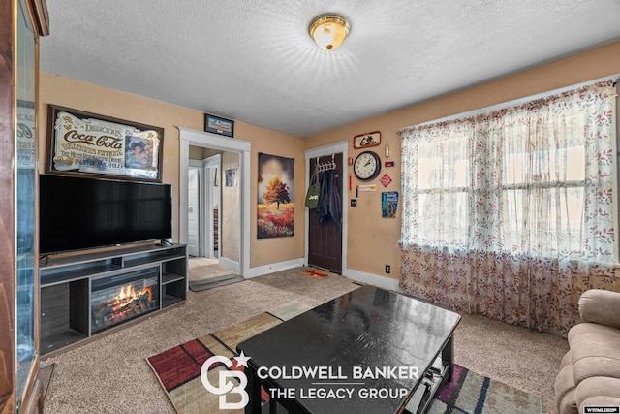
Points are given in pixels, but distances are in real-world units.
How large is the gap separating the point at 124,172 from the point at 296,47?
2.28m

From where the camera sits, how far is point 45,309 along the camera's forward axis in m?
2.05

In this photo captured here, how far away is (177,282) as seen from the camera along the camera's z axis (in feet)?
9.21

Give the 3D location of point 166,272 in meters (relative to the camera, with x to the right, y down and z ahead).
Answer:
(-1.73, 0.79, 2.91)

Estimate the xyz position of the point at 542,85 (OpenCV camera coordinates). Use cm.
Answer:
(214, -111, 221)

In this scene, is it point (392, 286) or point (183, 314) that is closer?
point (183, 314)

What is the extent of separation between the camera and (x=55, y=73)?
7.60 ft

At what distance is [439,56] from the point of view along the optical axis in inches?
82.1

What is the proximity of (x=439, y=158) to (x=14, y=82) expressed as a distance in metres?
3.19

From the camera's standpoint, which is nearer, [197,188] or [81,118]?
[81,118]

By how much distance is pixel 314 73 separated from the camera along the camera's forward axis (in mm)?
2340

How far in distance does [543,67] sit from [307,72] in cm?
216

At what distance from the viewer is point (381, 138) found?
11.3 feet

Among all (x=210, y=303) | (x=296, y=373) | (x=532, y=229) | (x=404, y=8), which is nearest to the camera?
(x=296, y=373)

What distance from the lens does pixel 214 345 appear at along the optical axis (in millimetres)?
1987

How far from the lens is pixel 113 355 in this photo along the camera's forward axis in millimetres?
1850

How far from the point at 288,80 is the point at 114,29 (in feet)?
4.60

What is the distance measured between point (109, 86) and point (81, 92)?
25 centimetres

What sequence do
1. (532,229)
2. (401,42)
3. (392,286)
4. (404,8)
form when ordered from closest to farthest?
(404,8) < (401,42) < (532,229) < (392,286)

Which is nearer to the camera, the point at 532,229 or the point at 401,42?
the point at 401,42

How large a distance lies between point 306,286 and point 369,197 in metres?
1.60

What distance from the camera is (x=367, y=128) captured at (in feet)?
11.9

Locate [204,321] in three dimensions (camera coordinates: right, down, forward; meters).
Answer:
(-1.04, 1.13, 2.39)
